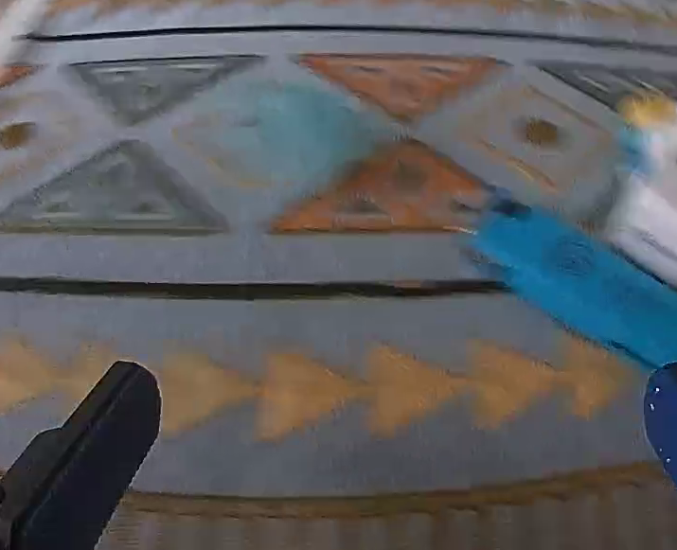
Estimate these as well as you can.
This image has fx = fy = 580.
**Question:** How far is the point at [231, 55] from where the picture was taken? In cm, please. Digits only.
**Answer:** 21.4

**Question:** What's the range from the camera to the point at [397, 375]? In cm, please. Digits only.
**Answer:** 14.4

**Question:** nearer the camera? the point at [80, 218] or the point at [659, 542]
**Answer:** point at [659, 542]

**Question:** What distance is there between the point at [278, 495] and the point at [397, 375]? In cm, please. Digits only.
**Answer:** 4.2

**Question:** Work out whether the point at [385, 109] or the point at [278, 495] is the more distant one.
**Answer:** point at [385, 109]

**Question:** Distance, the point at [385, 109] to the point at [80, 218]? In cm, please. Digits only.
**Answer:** 11.0

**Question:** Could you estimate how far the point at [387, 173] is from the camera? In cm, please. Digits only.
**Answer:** 18.2

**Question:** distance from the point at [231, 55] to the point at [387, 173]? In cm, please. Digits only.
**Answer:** 8.6

